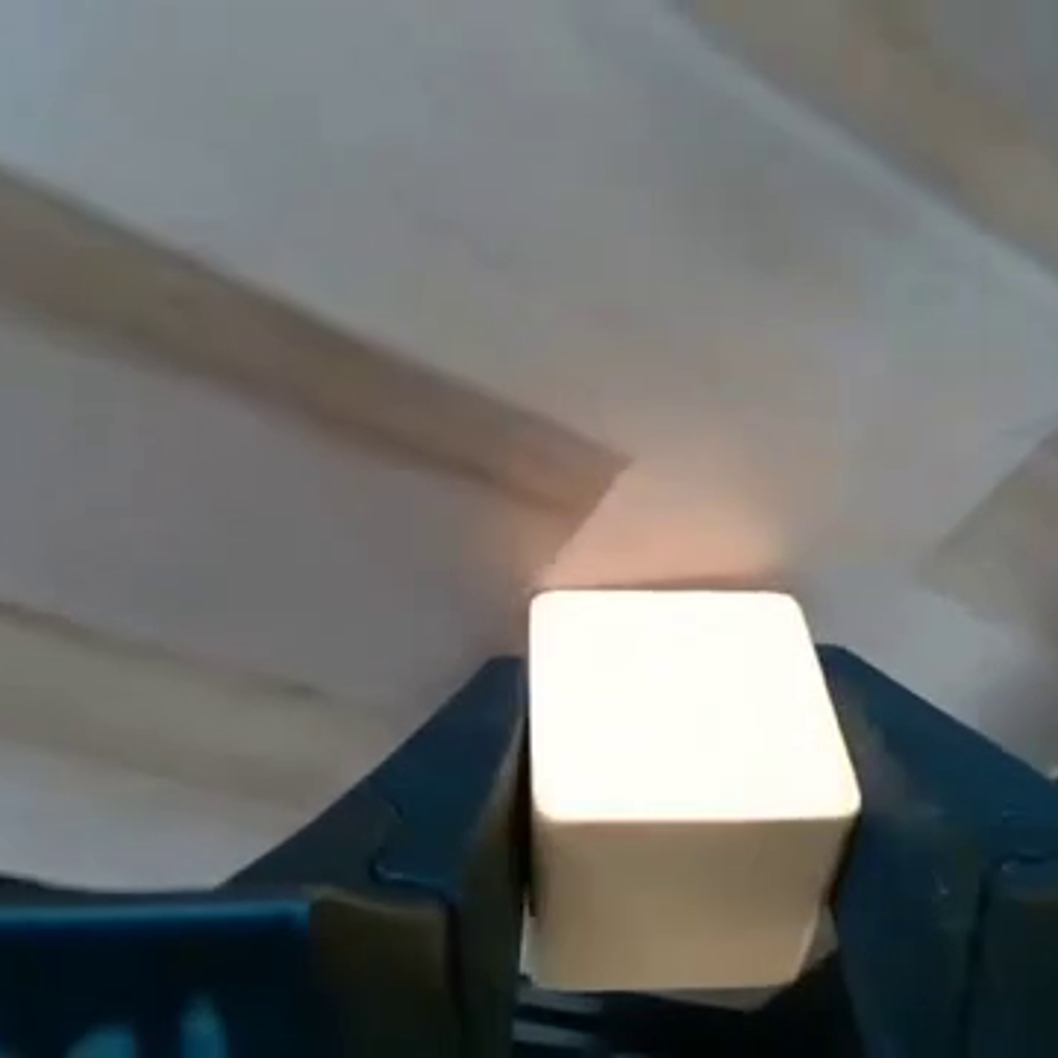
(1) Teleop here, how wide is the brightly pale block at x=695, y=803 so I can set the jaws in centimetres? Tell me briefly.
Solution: About 2.8 cm.
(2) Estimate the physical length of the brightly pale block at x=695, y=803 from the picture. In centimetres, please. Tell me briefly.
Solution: About 4.0 cm, I think.
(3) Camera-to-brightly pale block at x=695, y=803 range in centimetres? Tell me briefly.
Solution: Close to 8.3 cm.
